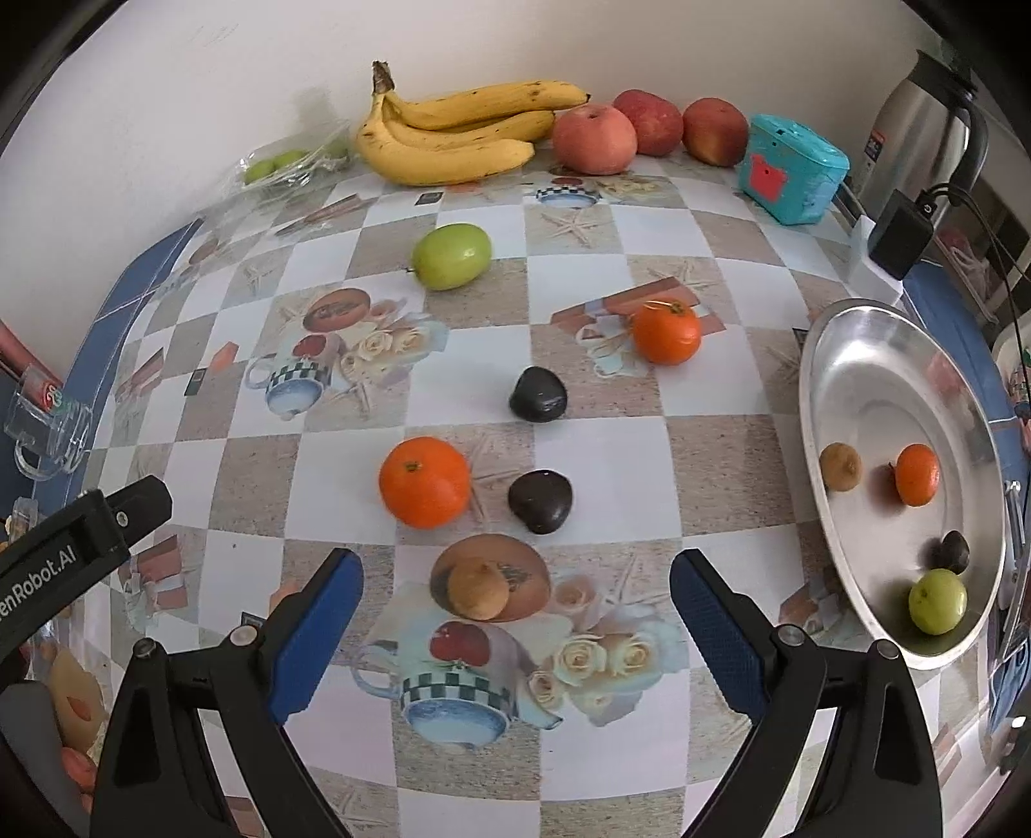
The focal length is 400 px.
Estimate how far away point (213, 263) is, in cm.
29.8
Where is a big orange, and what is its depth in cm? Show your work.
Location: (424, 478)
Edges: (424, 436), (424, 528)
Span in the image = 528 - 436 = 92 px
Real span ~ 3.8 cm
Distance from the camera = focal length * real span / span in the image = 400 * 3.8 / 92 = 16.5 cm
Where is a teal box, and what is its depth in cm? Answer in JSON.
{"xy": [792, 170], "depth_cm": 20.1}
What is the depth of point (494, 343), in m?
0.216
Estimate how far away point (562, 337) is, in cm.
21.3
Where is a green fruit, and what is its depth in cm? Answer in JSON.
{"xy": [452, 254], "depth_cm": 20.9}
